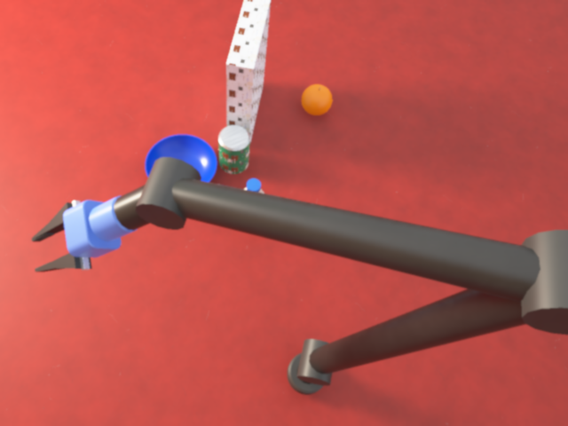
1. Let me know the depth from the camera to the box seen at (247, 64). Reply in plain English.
Close to 38.5 inches.
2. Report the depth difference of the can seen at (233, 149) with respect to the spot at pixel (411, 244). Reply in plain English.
Close to 26.5 inches.
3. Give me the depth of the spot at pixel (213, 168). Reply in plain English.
45.4 inches from the camera.
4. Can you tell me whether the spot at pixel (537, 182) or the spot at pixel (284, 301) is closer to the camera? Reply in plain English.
Should be the spot at pixel (284, 301).
